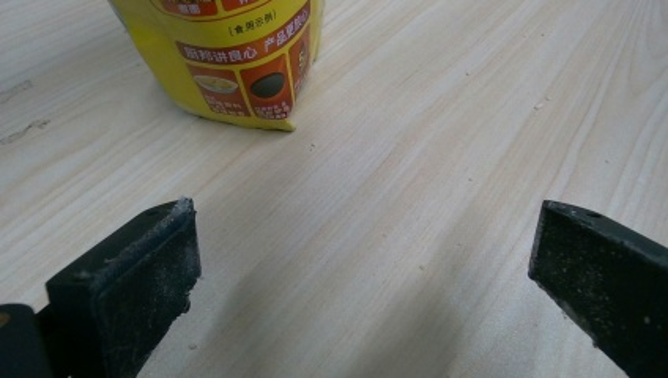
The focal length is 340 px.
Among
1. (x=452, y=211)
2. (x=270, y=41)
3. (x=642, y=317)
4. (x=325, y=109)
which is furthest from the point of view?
(x=325, y=109)

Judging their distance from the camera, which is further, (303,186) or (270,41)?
(303,186)

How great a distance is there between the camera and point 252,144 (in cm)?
14.4

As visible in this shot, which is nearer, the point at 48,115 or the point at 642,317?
the point at 642,317

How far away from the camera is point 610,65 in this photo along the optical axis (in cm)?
18.7

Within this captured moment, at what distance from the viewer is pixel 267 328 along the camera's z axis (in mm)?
108

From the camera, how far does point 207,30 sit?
9.5 cm

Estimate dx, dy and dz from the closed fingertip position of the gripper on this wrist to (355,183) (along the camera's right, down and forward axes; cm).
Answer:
(-0.1, -1.0, 2.4)

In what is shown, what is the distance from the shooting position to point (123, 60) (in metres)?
0.163

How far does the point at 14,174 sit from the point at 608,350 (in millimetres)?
189

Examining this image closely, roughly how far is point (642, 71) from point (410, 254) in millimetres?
177

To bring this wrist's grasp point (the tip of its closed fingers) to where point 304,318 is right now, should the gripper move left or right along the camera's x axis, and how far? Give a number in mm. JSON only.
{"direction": "left", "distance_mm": 19}

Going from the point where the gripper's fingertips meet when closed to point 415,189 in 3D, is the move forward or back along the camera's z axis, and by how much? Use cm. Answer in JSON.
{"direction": "forward", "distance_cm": 2.5}

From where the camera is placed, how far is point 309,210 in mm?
130

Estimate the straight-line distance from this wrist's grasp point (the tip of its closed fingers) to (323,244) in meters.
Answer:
0.021

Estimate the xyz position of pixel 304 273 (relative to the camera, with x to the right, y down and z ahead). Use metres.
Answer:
(-0.010, 0.029, 0.118)

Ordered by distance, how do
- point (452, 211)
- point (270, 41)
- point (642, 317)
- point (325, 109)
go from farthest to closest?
point (325, 109) > point (452, 211) > point (270, 41) > point (642, 317)

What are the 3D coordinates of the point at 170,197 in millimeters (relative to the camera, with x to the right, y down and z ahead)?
(-62, 3, 129)

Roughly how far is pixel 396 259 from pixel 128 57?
157 mm

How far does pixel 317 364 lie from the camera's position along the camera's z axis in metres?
0.104

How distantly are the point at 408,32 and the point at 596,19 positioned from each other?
0.122 metres

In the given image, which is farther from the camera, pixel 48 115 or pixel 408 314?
pixel 48 115

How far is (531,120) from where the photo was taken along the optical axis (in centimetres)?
16.2

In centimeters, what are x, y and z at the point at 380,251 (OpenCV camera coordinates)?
(1.7, 2.2, 12.4)

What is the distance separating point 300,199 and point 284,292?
3.6 centimetres

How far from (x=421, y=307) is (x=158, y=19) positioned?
0.392 ft

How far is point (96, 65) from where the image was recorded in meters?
0.160
